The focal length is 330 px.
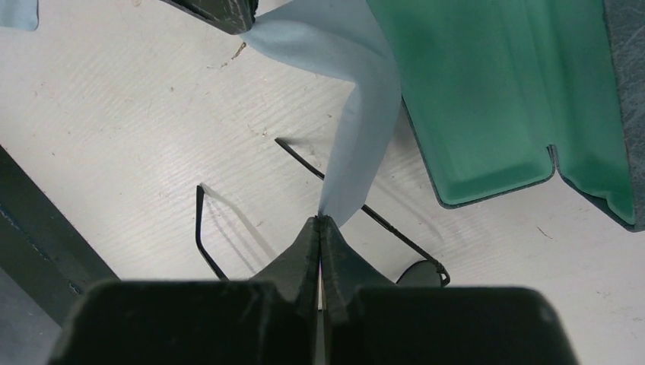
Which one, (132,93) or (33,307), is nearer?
(132,93)

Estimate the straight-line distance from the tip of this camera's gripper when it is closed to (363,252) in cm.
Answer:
11.1

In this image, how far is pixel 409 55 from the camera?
0.619 feet

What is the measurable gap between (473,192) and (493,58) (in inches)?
3.23

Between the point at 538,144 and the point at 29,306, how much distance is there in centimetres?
50.7

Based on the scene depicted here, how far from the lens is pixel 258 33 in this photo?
0.447ft

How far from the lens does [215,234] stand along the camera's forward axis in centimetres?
27.0

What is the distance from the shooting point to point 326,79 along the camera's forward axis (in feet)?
0.68

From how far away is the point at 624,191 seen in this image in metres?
0.13

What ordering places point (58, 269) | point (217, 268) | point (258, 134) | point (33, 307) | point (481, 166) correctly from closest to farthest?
point (481, 166) → point (258, 134) → point (217, 268) → point (58, 269) → point (33, 307)

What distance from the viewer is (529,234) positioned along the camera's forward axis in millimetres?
219

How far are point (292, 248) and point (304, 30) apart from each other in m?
0.09

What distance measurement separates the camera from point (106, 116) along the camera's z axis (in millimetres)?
248

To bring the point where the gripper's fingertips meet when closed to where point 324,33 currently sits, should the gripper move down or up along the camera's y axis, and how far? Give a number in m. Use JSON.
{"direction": "up", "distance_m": 0.080}

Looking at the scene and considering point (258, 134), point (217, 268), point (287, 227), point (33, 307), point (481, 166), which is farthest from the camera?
point (33, 307)

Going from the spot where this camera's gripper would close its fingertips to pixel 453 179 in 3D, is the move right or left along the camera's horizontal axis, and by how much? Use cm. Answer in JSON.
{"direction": "right", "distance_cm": 8.8}

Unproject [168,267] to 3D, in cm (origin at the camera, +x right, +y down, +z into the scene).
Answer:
(-13.8, 7.6, 29.6)

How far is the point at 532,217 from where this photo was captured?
21.4cm

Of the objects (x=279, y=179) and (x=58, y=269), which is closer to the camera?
(x=279, y=179)

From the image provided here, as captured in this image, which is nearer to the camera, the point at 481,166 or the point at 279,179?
the point at 481,166

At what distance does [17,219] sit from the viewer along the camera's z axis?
310 millimetres

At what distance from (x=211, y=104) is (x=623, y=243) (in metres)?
0.29

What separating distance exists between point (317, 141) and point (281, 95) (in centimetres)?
3.9

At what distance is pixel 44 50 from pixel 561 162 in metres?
0.35

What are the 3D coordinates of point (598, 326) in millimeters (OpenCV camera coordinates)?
(203, 105, 235)

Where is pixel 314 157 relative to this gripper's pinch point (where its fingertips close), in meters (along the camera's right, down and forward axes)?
(-0.003, -0.036, 0.078)

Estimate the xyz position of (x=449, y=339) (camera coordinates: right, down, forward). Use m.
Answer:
(0.011, 0.014, 0.029)
